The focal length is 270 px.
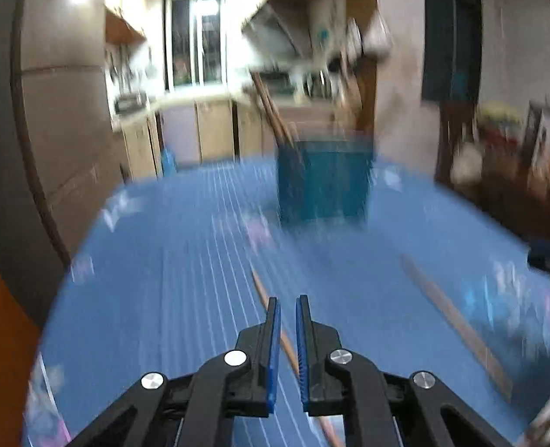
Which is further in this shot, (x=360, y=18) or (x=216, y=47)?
(x=216, y=47)

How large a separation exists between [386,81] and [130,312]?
1.562m

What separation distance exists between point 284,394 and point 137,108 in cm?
307.7

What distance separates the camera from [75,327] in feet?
0.811

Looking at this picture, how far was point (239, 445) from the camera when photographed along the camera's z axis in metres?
0.154

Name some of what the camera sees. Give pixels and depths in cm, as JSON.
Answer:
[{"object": "blue tablecloth", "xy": [183, 285], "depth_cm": 31.8}, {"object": "dark teal utensil holder", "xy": [325, 181], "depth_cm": 38.1}]

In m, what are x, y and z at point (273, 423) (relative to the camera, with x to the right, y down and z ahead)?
(-0.003, 0.159, 0.171)

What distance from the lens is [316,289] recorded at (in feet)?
1.003

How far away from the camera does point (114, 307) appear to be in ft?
0.924

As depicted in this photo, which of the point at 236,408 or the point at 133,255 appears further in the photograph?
the point at 133,255

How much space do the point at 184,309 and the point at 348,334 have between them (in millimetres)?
182

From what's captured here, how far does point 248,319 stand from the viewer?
0.270m

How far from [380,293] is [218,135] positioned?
287.6 cm

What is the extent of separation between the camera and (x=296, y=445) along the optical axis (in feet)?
0.500

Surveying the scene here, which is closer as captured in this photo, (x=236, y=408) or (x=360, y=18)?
(x=236, y=408)

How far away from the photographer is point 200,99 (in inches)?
103.33

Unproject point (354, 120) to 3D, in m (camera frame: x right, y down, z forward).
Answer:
(0.455, -0.604, 1.431)

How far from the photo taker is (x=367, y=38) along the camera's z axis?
1.094 meters
